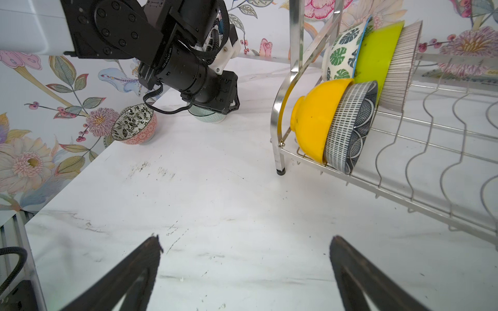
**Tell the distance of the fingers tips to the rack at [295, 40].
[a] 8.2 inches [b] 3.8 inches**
[a]

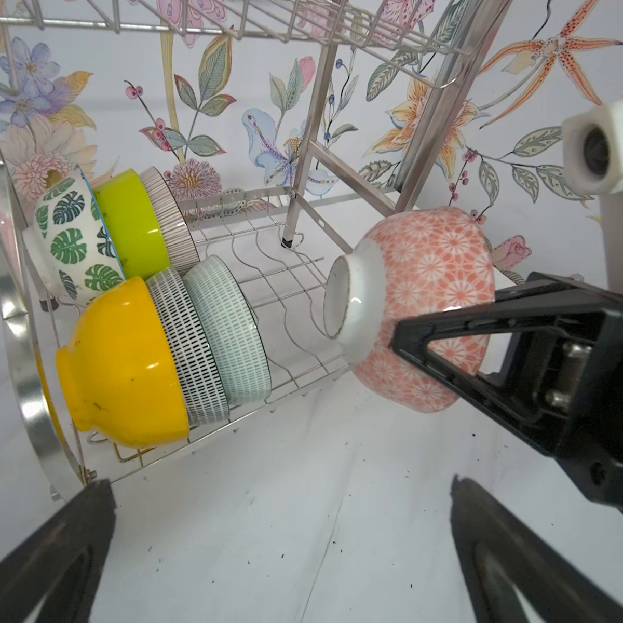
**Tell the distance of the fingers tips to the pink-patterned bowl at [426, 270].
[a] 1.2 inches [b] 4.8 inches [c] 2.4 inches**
[b]

